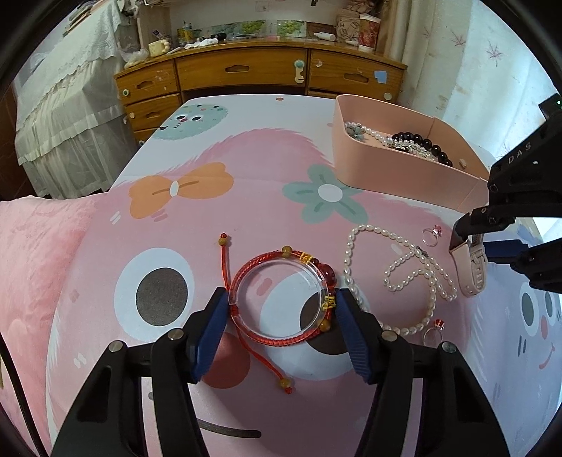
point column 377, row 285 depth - 0.131 m
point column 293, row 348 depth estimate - 0.110 m
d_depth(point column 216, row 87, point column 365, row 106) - 0.430 m
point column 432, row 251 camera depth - 0.144 m
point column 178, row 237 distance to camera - 0.149 m
